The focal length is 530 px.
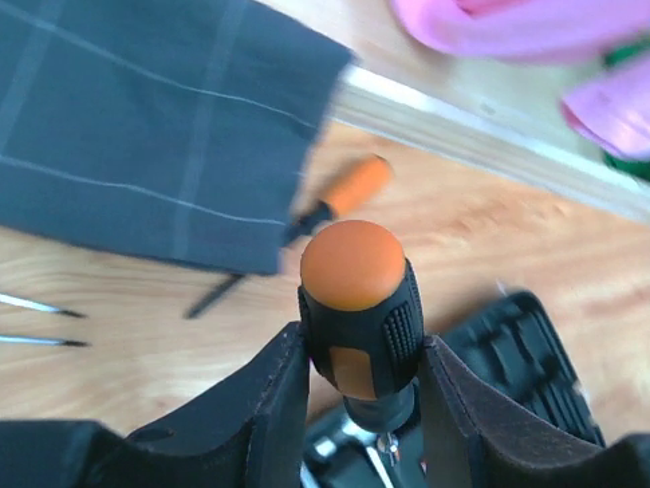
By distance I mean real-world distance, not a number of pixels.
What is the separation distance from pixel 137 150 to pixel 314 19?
0.640 feet

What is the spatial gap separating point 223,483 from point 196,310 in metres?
0.278

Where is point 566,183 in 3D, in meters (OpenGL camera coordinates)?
(0.244, 0.062, -0.513)

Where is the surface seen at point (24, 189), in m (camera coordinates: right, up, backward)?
(-0.152, 0.027, -0.278)

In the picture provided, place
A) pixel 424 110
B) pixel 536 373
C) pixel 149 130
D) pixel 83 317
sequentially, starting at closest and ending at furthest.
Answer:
pixel 83 317
pixel 149 130
pixel 424 110
pixel 536 373

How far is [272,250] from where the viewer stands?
1.105ft

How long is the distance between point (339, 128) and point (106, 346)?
233 mm

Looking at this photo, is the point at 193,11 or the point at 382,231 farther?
the point at 193,11

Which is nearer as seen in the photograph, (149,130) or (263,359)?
(263,359)

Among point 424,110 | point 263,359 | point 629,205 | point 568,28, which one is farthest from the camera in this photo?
point 629,205

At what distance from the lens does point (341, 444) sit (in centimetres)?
33.1

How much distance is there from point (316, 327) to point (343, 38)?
36.4cm

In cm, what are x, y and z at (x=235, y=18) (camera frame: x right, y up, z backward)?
(-5.0, 12.8, -30.7)

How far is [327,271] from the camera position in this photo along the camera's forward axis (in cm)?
11.6

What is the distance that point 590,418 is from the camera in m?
0.438

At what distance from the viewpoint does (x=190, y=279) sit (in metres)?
0.335

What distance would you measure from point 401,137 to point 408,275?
1.112 ft

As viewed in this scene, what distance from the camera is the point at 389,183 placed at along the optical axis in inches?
17.04

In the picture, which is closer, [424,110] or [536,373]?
[424,110]

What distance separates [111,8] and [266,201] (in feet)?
0.459

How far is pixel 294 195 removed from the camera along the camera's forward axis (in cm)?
37.1

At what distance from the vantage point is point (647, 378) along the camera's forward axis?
555mm

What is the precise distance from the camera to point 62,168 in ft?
0.951
